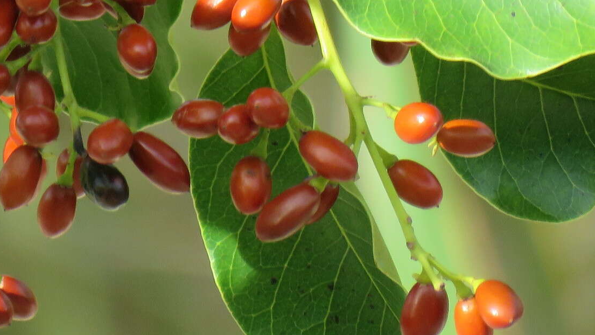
the ripe berry at <287, 213> depth estimate: 234 millimeters.
distance camera to the red berry at <424, 314>: 232 millimeters.
width (the ripe berry at <287, 213>): 6 millimeters.
the ripe berry at <287, 213> measured length: 13 millimeters.
